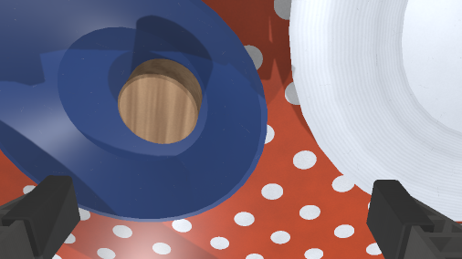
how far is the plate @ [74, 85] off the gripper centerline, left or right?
Left 8.2 centimetres
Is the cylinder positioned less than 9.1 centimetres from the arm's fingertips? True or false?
True
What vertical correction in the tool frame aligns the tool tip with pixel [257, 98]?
Up 2.1 centimetres
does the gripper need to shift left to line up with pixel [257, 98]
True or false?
False
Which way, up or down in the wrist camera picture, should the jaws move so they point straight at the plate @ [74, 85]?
Up
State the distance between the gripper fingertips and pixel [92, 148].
12.1 centimetres
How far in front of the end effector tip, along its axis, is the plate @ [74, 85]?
8.0 centimetres
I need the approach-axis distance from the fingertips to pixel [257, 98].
5.7 centimetres
